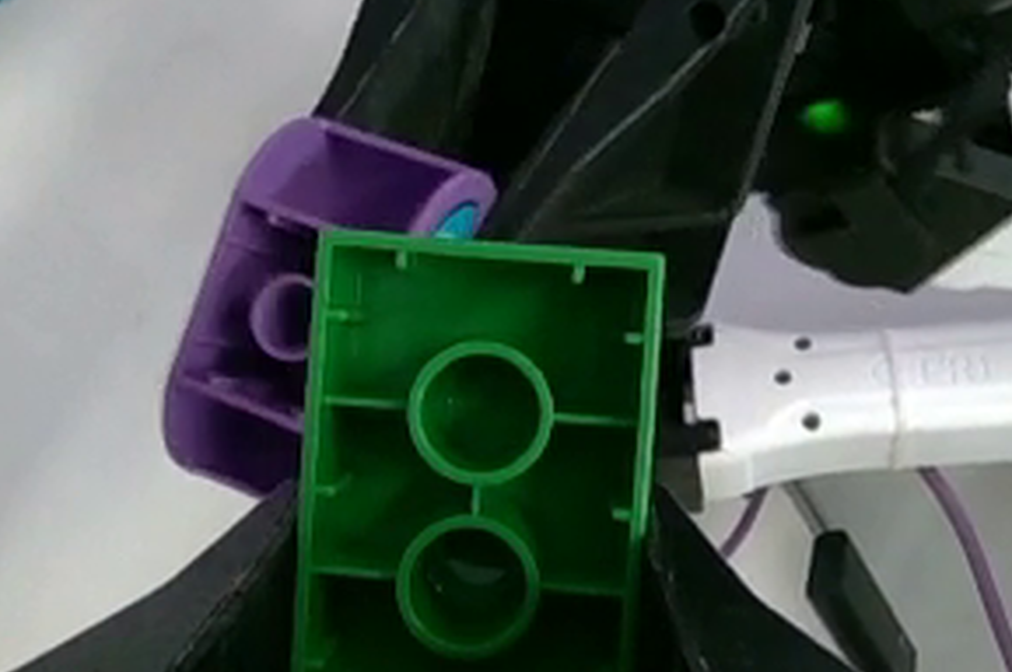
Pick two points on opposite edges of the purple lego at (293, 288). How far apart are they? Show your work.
True size ≈ 6.1 cm
Opposite edges: (171, 457), (400, 143)
Apparent size = √((400 − 171)² + (457 − 143)²) = 389 px
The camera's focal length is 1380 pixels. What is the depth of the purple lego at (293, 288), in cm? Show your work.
Depth = focal length × true size / apparent size = 1380 × 6.1 / 389 = 21.6 cm
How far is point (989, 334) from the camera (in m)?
0.529
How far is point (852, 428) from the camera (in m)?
0.529
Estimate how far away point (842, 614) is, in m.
1.026
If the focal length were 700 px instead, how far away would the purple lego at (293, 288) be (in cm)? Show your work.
Depth = focal length × true size / apparent size = 700 × 6.1 / 389 = 11.0 cm
